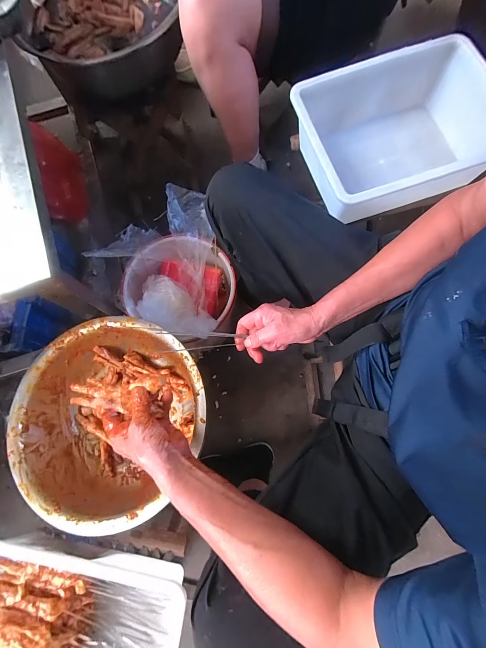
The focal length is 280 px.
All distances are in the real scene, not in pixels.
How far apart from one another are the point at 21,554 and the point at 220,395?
48.9cm

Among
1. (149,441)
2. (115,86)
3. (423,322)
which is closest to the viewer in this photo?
(423,322)

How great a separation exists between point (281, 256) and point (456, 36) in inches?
22.27

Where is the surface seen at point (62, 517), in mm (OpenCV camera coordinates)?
(-262, 284, 388)

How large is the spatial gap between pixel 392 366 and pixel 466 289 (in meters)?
0.12

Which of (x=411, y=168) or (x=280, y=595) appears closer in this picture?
(x=280, y=595)

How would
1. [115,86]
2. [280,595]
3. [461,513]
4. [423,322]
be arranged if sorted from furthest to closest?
[115,86], [423,322], [280,595], [461,513]

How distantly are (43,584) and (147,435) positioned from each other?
33.9cm

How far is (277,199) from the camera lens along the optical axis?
421mm

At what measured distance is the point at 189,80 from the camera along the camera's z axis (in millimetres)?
1077

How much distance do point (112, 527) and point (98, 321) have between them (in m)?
0.31

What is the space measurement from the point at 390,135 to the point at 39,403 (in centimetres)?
87.9

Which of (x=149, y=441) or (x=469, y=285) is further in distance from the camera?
(x=149, y=441)

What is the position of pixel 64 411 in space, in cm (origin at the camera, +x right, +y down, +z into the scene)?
(-32.0, 16.2, 49.6)

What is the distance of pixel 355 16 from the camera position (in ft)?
2.25

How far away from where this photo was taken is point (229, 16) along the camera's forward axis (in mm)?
551

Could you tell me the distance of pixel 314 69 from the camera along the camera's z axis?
2.512 ft

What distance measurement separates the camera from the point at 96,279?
2.957ft

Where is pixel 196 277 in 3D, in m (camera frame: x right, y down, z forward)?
(-0.103, -0.097, 0.640)

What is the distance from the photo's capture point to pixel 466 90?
0.59m

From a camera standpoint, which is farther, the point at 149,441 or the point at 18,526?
the point at 18,526

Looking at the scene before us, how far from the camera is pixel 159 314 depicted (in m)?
0.57

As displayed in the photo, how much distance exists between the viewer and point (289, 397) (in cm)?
76.9
